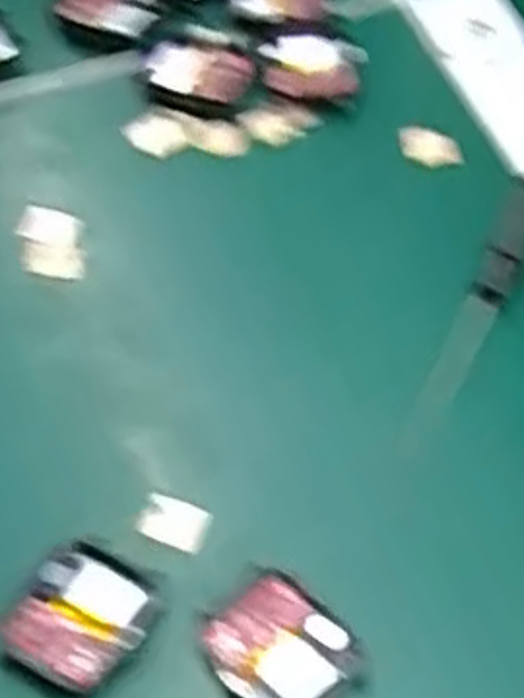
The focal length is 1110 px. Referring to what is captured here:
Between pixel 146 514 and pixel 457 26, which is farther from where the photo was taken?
pixel 457 26

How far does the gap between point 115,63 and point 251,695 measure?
290mm

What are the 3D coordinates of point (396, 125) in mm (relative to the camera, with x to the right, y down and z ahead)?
(57, -94, 463)

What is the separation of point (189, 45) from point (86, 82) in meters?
0.05

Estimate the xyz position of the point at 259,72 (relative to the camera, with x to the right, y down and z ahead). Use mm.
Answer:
(-1, -118, 479)

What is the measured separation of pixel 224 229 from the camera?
0.43m

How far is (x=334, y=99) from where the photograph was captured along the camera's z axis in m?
0.47

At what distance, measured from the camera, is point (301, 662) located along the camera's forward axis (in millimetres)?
327

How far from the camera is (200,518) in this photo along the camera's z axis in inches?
14.45

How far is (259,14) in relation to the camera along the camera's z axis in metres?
0.50

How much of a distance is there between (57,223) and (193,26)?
0.12 meters

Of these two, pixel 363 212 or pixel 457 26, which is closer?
pixel 363 212

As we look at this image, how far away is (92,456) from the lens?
38.0cm

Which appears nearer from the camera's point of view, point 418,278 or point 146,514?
point 146,514

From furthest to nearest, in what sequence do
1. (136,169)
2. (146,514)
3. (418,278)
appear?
1. (136,169)
2. (418,278)
3. (146,514)

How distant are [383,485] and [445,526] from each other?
0.03 m

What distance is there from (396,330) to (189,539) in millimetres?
109

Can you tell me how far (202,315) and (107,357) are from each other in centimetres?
3.8

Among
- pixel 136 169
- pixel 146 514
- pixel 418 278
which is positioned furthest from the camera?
pixel 136 169

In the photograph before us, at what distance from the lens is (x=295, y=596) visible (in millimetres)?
338

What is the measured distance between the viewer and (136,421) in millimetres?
385

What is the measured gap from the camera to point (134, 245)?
1.425 ft

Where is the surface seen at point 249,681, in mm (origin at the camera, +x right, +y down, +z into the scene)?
(-4, 98, 322)
